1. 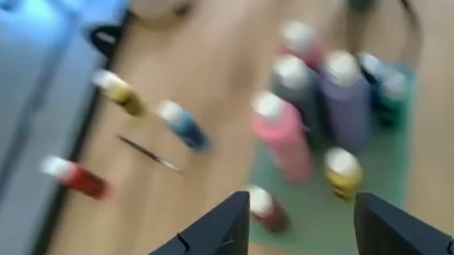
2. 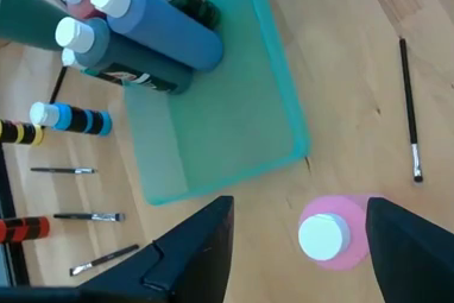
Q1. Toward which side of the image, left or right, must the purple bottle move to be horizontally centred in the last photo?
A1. right

